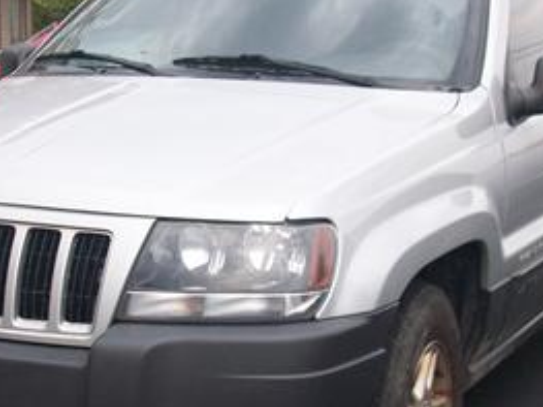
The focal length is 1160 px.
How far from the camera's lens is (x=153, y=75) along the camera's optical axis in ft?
12.8

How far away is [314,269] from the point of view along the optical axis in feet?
9.08

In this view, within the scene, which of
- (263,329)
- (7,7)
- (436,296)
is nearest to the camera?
(263,329)

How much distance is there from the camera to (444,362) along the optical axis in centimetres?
343

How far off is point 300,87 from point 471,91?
548mm

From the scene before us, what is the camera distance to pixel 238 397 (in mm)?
2688

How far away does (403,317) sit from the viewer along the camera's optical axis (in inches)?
123

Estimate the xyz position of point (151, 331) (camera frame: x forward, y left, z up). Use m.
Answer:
(2.71, 0.28, -0.30)

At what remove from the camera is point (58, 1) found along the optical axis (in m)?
36.1

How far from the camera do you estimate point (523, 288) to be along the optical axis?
13.1 feet

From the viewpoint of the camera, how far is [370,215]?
2.94 metres

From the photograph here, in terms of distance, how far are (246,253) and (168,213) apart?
8.2 inches

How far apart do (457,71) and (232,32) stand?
804mm

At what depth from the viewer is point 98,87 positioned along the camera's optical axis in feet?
12.4

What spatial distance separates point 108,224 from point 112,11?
75.2 inches

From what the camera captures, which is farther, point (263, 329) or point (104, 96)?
point (104, 96)

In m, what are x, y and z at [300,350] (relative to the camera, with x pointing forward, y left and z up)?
(2.71, -0.07, -0.34)

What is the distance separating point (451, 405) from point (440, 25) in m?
1.28

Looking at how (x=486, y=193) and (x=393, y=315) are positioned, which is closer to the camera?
(x=393, y=315)

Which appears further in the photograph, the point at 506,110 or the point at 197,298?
the point at 506,110

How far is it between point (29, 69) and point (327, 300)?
2004 mm

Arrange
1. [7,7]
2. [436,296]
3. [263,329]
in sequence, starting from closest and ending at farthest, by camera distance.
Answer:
1. [263,329]
2. [436,296]
3. [7,7]

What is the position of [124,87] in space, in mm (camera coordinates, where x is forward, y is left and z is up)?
(3729, 474, 374)
